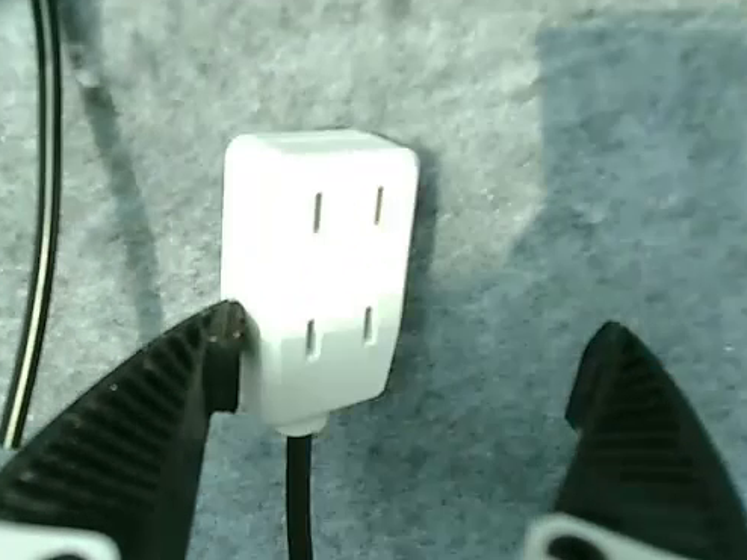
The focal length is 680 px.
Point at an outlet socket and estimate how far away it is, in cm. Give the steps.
Position in the image: (319, 273)
Edges: (313, 431), (322, 130)
Size in the image = sqrt((322 - 313)**2 + (431 - 130)**2) = 301 px
Physical size ~ 5.5 cm
Depth = focal length * physical size / size in the image = 680 * 5.5 / 301 = 12.4 cm
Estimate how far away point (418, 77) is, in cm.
12.3
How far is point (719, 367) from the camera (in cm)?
14.9
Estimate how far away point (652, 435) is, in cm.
8.9
